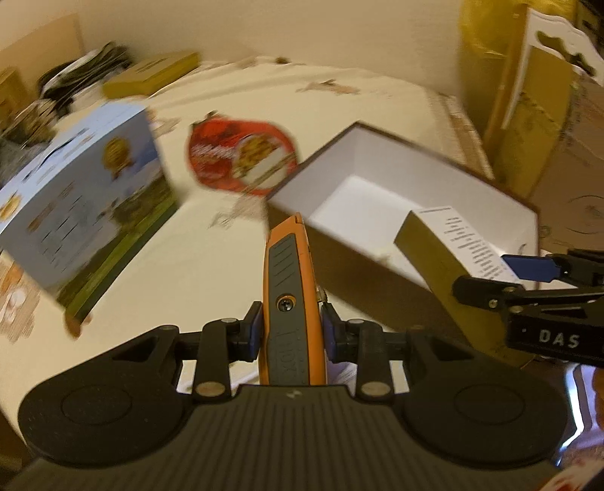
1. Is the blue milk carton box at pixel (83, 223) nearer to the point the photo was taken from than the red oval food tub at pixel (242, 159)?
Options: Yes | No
Yes
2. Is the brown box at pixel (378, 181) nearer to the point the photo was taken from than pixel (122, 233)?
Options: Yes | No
No
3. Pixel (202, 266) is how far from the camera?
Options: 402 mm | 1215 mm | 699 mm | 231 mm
402 mm
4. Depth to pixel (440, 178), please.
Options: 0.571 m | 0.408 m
0.408 m
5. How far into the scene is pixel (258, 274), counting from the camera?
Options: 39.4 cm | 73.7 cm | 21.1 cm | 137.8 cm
39.4 cm
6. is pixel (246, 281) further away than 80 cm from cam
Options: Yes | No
No
